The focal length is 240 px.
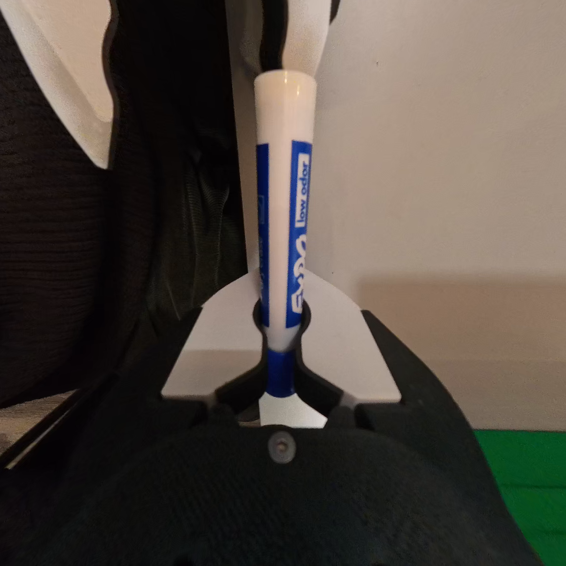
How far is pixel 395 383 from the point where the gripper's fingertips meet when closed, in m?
0.09

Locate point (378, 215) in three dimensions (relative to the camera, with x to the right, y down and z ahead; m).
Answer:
(0.067, -0.047, 0.166)

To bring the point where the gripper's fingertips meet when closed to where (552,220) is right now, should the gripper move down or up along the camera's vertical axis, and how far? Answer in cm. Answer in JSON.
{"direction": "up", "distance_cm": 3.6}

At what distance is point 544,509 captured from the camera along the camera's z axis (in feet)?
0.49

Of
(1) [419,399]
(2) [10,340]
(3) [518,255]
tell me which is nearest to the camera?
(1) [419,399]

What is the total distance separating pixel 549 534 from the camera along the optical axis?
0.452 feet

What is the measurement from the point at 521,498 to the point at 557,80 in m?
0.26

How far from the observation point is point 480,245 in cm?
17.0

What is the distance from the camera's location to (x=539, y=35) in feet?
0.44

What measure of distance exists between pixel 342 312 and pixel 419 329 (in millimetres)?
130

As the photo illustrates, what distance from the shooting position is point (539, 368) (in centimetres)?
19.7

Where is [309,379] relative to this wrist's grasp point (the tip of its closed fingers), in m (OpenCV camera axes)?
(0.008, 0.036, -0.075)

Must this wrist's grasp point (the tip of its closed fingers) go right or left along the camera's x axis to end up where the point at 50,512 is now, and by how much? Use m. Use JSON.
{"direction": "left", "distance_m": 0.043}

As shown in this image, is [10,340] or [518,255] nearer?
[10,340]

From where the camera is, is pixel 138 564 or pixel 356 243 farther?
pixel 356 243

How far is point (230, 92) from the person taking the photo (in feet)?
0.54

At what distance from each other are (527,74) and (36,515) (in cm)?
41.9

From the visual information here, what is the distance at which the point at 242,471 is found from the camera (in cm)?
4.7

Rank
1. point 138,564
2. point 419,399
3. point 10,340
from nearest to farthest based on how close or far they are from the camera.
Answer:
point 138,564 → point 419,399 → point 10,340

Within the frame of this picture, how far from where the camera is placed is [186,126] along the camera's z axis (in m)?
0.20

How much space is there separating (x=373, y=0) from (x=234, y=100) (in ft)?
0.31

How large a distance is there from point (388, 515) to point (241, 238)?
8.35 inches

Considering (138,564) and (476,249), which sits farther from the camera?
(476,249)

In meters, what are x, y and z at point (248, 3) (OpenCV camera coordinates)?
(-0.017, -0.139, 0.118)

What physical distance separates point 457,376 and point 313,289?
18.0cm

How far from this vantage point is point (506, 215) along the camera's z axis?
0.16 m

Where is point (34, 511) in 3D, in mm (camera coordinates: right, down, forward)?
(-168, 155, 161)
